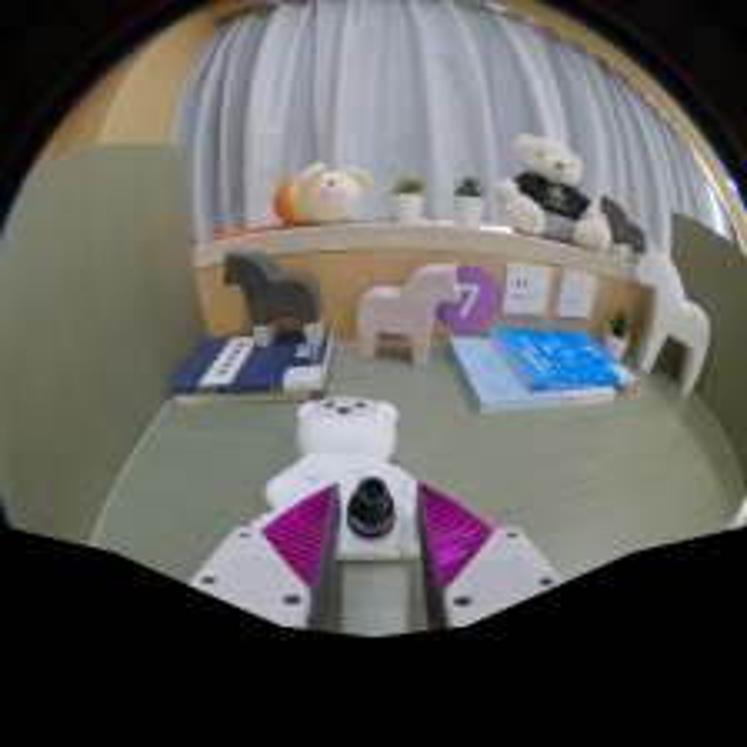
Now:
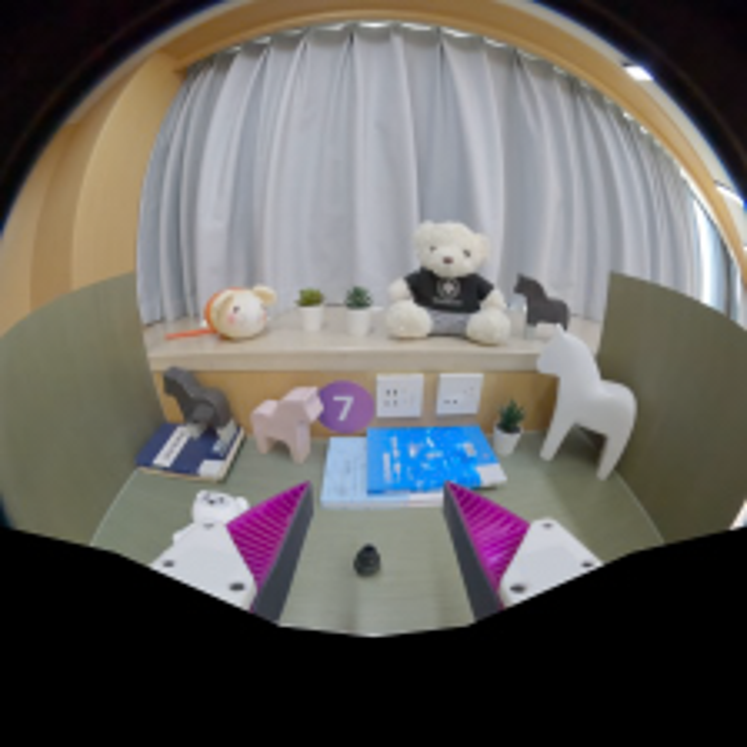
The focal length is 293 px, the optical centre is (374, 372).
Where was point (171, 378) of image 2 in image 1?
[241, 257]
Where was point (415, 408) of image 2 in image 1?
[540, 305]
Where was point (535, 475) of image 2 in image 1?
[644, 382]
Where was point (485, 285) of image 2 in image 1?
[583, 198]
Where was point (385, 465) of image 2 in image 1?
[532, 360]
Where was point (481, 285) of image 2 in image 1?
[581, 197]
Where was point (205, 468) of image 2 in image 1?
[291, 377]
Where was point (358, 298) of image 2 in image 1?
[472, 188]
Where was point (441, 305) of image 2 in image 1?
[552, 207]
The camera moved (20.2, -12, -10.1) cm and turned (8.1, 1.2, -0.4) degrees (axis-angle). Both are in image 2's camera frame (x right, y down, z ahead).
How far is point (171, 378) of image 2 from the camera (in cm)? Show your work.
Match in image 1: (241, 257)
Lens distortion: too large to triangulate
Depth ≈ 46.3 cm
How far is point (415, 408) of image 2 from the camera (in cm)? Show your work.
Match in image 1: (540, 305)
Lens distortion: too large to triangulate
Depth ≈ 56.0 cm
